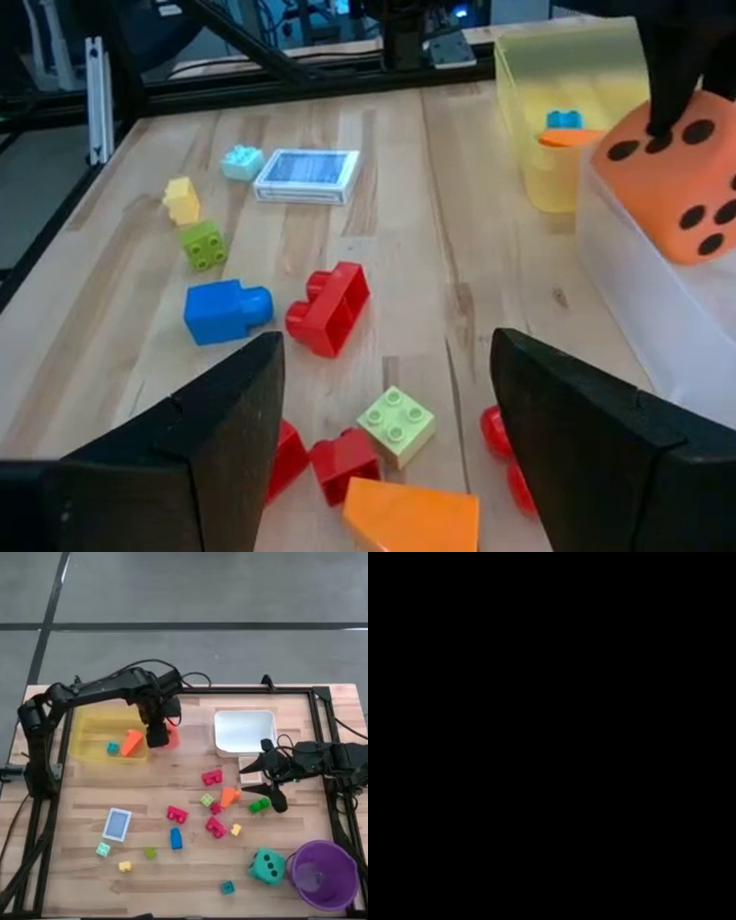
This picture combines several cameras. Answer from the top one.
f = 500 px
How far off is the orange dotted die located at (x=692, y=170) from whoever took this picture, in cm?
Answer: 28.7
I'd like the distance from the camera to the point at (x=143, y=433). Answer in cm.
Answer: 6.2
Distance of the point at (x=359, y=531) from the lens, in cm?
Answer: 23.1
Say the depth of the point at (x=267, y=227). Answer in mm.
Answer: 454
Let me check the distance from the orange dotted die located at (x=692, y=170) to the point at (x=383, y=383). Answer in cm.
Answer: 22.0
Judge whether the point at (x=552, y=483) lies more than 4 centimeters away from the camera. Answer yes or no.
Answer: yes
